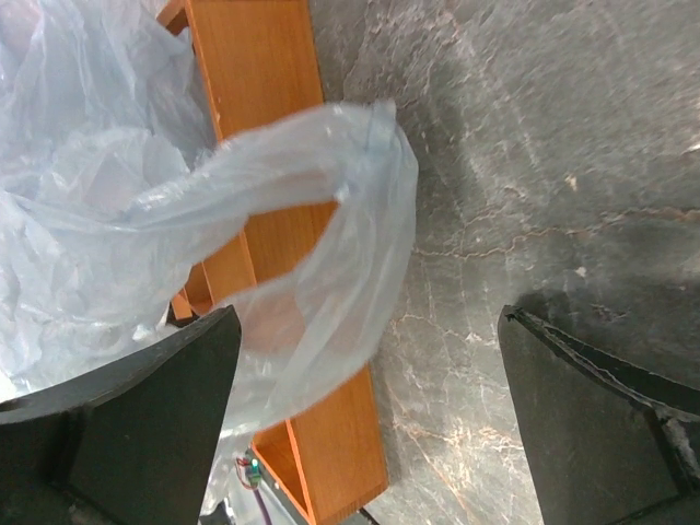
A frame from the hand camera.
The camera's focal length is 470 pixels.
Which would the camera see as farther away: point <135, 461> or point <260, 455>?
Point <260, 455> is further away.
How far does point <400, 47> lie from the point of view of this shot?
6.2 inches.
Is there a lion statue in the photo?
No, there isn't one.
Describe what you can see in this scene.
A pale, see-through plastic bag is crumpled on the left, with its loop-shaped handle reaching toward the middle. Behind it is an orange-brown wooden structure with open compartments, beside a cracked, stained grey surface. Two dark gripper fingers come in from the lower left and lower right.
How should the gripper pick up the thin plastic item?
Pinch the handle loop and lift gently so it doesn't tear.
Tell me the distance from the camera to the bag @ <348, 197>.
The camera is 6.2 inches from the bag @ <348, 197>.
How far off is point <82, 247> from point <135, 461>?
4.1 inches or so.
